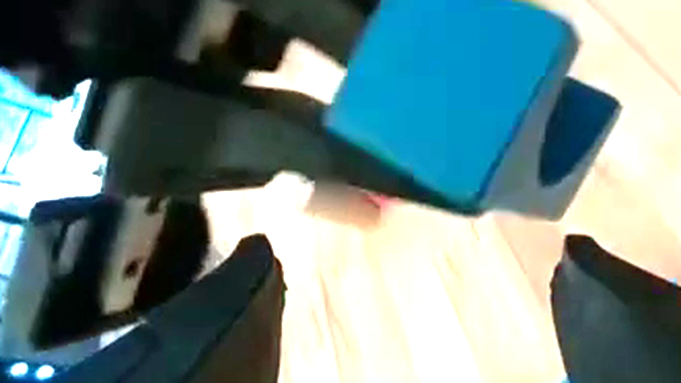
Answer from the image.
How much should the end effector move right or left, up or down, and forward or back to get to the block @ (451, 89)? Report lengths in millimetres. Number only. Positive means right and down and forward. +4, -31, -1
